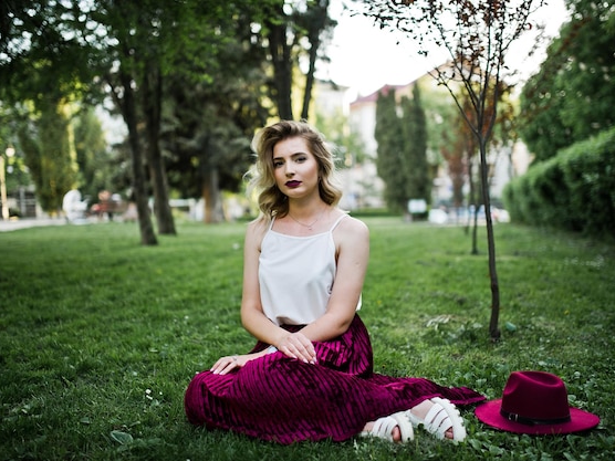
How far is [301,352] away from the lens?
280 cm

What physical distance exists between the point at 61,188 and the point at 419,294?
36.8m

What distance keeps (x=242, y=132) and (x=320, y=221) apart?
2368 cm

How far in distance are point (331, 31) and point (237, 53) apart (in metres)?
4.27

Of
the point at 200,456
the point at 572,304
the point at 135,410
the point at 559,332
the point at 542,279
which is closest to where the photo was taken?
the point at 200,456

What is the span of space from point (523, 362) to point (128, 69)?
31.1 ft

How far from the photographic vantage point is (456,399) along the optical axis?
314cm

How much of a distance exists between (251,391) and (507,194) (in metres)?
25.3

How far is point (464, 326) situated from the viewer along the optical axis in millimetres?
4987

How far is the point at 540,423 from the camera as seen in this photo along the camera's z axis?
2.77 metres

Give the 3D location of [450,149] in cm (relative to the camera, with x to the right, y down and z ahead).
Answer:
(865, -488, 3219)

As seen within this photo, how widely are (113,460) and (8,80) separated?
8.32 meters

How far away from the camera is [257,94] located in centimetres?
2425

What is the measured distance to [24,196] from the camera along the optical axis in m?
51.8

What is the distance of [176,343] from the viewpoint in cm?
487

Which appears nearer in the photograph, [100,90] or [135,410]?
[135,410]

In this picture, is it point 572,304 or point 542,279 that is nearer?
point 572,304

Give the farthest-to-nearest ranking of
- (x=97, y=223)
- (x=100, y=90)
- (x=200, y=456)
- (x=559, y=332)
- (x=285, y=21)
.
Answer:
(x=97, y=223) → (x=100, y=90) → (x=285, y=21) → (x=559, y=332) → (x=200, y=456)

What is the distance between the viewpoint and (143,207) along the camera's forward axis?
14.3 metres

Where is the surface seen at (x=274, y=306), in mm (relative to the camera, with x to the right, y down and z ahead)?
(-196, 457, 3175)

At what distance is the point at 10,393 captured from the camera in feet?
11.5

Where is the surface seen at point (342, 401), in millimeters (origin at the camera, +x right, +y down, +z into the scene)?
(178, 879, 2726)

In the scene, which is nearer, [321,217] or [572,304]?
[321,217]
